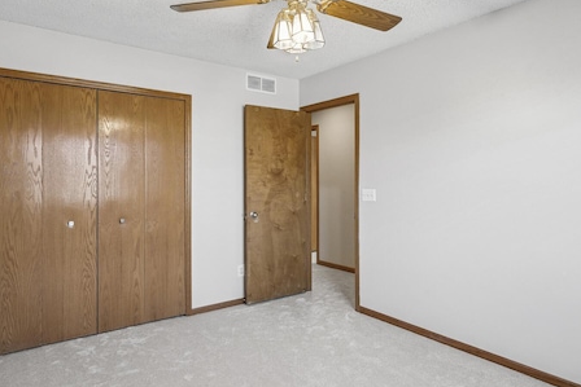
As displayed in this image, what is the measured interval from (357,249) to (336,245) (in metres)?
1.87

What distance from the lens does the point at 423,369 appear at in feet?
8.39

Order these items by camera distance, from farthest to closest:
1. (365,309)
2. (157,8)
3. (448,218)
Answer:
(365,309) > (448,218) > (157,8)

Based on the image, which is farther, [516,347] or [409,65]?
[409,65]

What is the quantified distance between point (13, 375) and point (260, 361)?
160 centimetres

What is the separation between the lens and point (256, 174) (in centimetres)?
389

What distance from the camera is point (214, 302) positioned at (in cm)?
372

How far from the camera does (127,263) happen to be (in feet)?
10.6

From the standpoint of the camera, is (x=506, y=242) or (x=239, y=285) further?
(x=239, y=285)

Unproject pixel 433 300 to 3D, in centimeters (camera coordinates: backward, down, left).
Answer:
(-309, 87, -116)

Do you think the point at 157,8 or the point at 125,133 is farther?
the point at 125,133

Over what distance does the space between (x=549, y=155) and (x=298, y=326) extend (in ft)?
7.43

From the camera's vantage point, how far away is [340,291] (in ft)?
14.3

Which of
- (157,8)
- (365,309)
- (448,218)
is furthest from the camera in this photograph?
(365,309)

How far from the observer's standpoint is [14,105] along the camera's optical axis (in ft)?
8.87

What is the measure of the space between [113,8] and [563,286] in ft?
11.3

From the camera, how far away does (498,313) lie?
2681 millimetres

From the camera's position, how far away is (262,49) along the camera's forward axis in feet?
10.9

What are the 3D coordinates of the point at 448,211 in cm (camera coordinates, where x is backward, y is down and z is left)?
(-299, 14, -124)

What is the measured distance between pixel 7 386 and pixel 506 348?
3.25 metres

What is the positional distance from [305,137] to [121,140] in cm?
197

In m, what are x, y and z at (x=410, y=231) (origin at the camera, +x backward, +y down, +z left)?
(-3.26, 0.32, -1.03)

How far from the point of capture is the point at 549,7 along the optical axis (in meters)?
2.39
